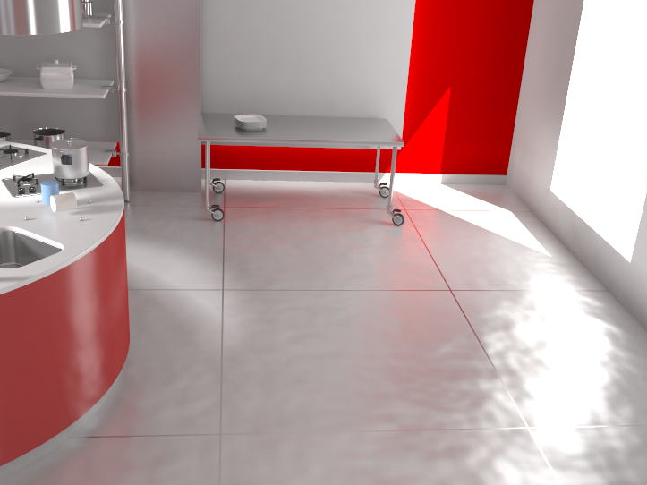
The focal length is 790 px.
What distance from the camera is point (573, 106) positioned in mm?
6125

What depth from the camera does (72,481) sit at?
132 inches

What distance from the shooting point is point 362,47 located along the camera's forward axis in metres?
6.47

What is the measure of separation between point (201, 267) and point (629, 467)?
2.96 m

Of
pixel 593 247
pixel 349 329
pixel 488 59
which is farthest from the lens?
pixel 488 59

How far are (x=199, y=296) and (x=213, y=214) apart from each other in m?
1.27

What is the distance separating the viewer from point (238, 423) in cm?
380

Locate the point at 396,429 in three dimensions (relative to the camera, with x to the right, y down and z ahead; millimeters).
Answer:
(355, 901, 3831)

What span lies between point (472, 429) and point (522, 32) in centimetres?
418

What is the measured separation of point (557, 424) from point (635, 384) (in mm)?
675

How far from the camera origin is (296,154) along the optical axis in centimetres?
708

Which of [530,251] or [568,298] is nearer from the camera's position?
[568,298]

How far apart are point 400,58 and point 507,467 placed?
12.7 feet

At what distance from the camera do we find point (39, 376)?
3.32m

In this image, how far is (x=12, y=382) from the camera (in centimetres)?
321

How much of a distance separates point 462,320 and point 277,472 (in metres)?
1.83

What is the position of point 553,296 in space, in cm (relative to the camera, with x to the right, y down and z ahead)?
(153, 36, 527)

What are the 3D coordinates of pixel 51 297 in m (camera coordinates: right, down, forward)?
(-1.12, 0.23, 3.27)

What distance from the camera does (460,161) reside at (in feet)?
23.9

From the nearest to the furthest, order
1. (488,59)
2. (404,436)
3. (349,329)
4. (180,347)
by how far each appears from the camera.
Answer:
(404,436) → (180,347) → (349,329) → (488,59)

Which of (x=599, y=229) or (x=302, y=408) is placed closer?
(x=302, y=408)

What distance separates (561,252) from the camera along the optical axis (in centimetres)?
597
